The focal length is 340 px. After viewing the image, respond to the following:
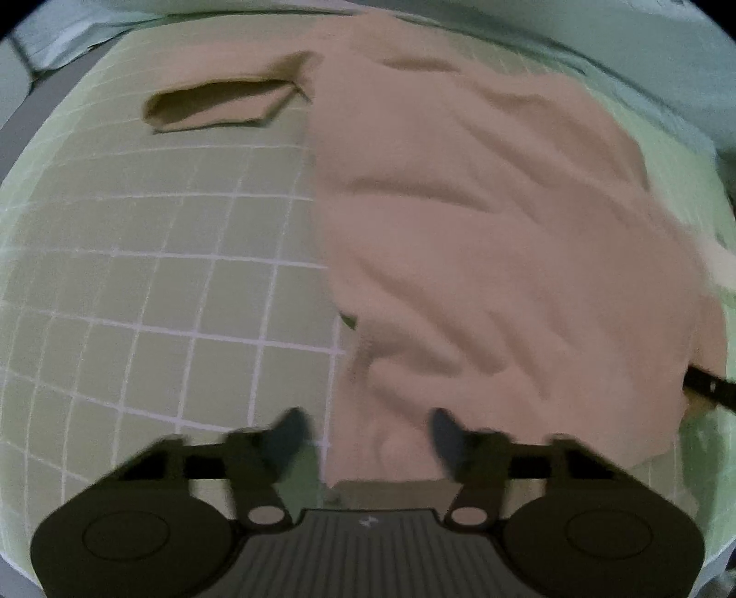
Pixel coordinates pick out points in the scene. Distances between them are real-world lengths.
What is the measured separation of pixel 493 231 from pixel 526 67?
28.1 centimetres

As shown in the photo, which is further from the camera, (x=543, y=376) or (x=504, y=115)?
(x=504, y=115)

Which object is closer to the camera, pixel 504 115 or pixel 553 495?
pixel 553 495

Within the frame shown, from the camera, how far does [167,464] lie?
75 millimetres

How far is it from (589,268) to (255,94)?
281 mm

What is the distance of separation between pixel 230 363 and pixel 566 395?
0.18 m

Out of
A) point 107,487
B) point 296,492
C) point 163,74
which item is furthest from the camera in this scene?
point 163,74

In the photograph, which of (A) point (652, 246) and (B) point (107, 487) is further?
(A) point (652, 246)

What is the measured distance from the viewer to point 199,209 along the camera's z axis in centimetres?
18.0

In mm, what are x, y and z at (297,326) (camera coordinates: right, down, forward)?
(-37, -4, 170)

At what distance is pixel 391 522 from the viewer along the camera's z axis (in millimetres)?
58

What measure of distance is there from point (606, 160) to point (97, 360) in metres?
0.40

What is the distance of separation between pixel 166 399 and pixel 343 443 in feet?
0.30

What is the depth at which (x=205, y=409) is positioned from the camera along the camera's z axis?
15.0 centimetres

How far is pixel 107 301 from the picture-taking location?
155 millimetres

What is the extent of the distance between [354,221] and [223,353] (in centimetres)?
9.9

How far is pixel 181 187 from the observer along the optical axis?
182 mm

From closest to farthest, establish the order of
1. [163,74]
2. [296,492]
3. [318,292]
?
[296,492] < [318,292] < [163,74]

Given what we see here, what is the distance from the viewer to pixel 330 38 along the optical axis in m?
0.24

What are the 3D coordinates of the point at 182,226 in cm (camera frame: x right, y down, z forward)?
(-11.2, -6.3, 17.5)

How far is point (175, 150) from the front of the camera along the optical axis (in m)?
0.19

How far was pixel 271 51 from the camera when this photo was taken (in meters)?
0.23

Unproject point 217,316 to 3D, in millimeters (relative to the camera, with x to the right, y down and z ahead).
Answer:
(-79, -9, 165)
